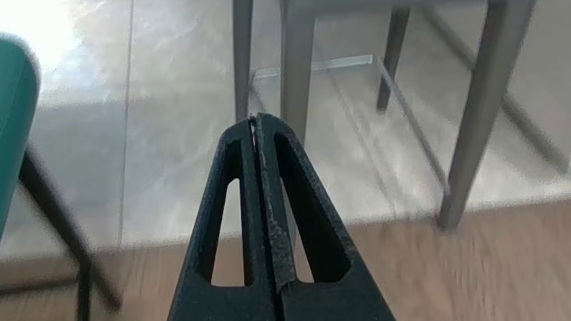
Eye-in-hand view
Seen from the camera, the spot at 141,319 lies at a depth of 972 mm.
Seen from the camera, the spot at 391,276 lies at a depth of 1082 mm.
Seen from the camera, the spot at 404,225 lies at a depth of 1180 mm.
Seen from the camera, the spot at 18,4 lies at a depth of 1888 mm.
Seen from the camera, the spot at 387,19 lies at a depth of 1848 mm.
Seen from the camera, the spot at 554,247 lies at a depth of 1160 mm.
